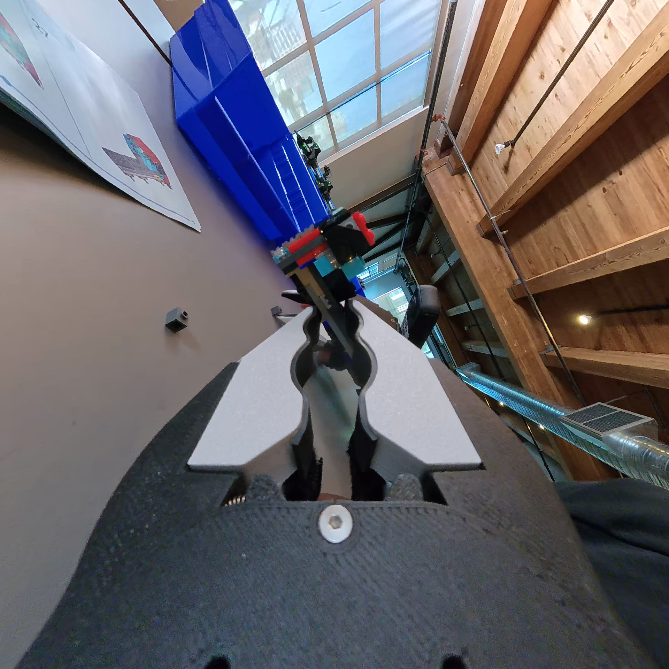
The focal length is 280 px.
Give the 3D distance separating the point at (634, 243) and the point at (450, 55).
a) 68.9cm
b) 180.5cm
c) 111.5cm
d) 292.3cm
d) 292.3cm
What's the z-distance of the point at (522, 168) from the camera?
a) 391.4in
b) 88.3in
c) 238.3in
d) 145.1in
d) 145.1in
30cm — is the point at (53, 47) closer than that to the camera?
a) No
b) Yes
b) Yes
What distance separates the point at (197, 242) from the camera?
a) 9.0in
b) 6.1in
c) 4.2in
a) 9.0in
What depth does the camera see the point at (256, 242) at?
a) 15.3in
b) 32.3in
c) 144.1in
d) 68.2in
a) 15.3in
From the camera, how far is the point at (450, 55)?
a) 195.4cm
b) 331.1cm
b) 331.1cm
